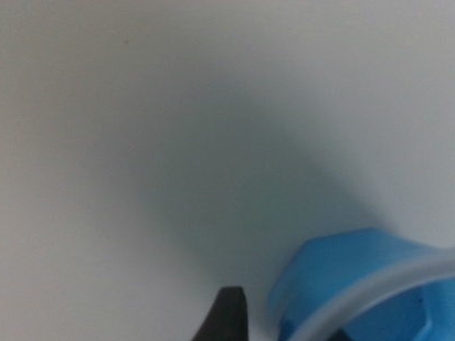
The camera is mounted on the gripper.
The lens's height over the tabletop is 141 millimetres.
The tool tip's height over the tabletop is 25 millimetres.
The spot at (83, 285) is 0 millimetres above the tabletop.
